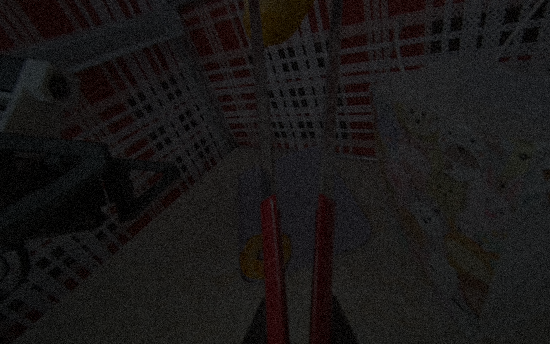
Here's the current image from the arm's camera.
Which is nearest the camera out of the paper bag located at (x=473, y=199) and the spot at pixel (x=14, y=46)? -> paper bag located at (x=473, y=199)
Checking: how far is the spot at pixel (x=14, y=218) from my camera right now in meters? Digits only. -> 0.162
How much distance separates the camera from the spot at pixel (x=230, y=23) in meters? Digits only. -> 0.693
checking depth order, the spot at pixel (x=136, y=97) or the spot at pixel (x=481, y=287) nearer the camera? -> spot at pixel (x=481, y=287)
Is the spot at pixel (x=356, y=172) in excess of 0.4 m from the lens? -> Yes.
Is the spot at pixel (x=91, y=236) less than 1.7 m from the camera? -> Yes.
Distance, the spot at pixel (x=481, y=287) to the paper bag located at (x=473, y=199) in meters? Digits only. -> 0.098
